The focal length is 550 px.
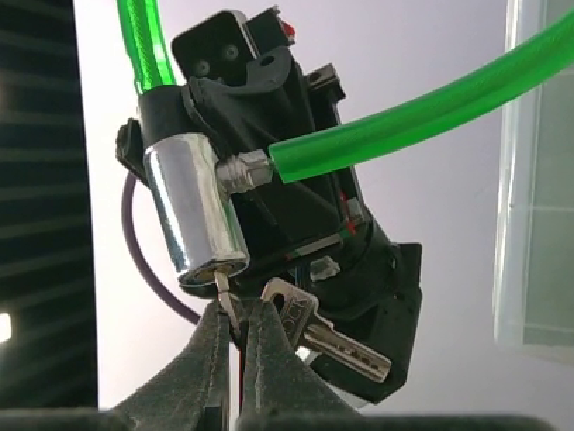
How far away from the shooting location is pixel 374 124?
14.7 cm

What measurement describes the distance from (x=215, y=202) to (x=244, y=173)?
0.52 inches

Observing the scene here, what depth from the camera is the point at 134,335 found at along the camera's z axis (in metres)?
1.012

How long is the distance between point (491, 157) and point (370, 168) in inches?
6.22

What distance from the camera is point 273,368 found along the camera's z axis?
0.093 metres

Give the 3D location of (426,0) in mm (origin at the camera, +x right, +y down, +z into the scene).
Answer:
(177, -271, 713)

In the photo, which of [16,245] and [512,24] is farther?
[16,245]

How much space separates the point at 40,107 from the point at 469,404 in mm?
2975

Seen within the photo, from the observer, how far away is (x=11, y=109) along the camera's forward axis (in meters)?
2.938

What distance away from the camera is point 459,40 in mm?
706

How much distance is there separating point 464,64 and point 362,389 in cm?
50.0

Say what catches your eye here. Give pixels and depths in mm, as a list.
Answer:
- key (225,297): 141 mm
- cylinder (192,209): 146 mm

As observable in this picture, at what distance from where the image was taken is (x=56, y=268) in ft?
10.254

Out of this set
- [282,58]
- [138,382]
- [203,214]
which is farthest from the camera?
[138,382]

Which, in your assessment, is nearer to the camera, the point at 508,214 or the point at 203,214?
the point at 203,214

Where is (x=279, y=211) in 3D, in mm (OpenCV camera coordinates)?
(-3, -1, 195)

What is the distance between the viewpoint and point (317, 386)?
85 millimetres

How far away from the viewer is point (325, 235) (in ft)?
0.689
